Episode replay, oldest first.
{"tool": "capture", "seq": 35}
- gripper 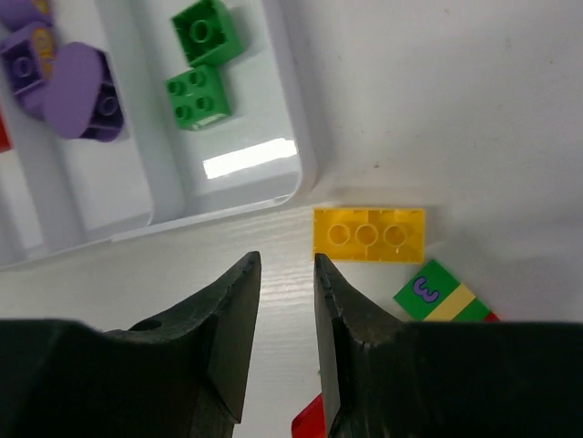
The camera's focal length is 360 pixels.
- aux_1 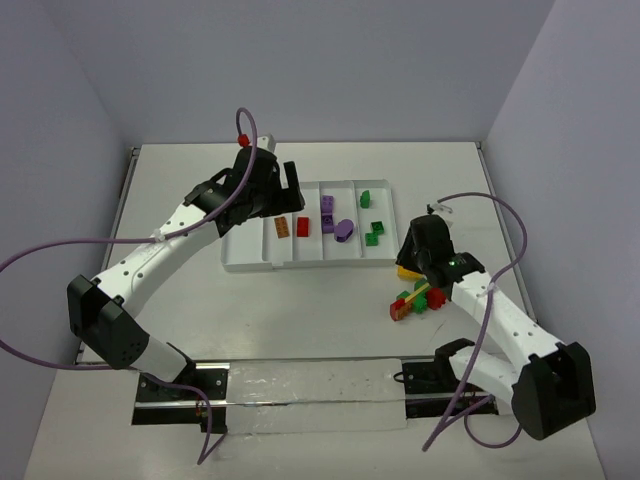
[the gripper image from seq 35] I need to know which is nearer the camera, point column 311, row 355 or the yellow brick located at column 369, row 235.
The yellow brick located at column 369, row 235 is closer.
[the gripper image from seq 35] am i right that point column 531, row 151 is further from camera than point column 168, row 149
no
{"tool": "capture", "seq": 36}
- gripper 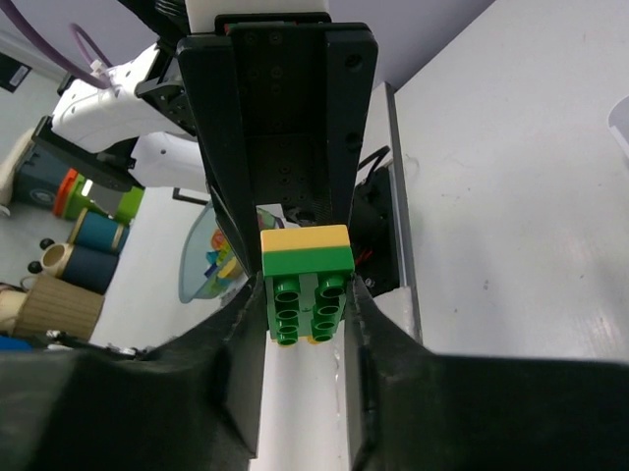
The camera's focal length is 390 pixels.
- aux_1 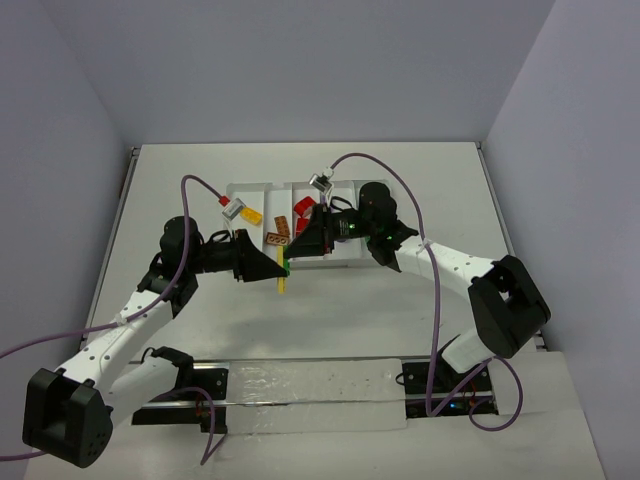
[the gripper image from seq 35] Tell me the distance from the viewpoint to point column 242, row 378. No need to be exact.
It's 109 millimeters away.
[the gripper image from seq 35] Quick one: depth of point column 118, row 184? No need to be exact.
Maybe 271 millimeters.
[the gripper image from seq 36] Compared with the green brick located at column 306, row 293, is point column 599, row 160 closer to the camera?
no
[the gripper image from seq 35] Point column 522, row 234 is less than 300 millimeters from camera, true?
yes
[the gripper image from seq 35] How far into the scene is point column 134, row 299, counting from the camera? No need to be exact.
287 millimeters or so.
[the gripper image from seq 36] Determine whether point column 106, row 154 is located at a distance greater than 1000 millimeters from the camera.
no
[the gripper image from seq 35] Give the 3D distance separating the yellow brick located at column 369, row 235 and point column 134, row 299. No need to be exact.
About 198 millimeters apart.
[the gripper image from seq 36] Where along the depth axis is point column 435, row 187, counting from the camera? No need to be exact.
Point column 435, row 187 sits about 480 millimeters away.
